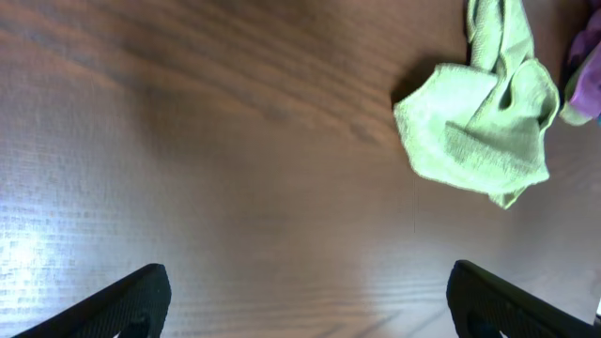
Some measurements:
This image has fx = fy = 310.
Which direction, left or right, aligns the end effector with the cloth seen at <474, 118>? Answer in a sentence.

For alignment with the cloth seen at <474, 118>, the direction of travel is right.

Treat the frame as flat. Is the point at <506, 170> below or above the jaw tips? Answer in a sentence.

In the frame, the point at <506, 170> is above the jaw tips.

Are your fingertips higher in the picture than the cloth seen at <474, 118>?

No.

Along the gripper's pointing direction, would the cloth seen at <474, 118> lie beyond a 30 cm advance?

no

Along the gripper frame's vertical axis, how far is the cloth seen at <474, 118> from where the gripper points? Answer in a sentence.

The up/down offset of the cloth seen at <474, 118> from the tool axis, in the gripper's own frame, is 2.2 cm down.

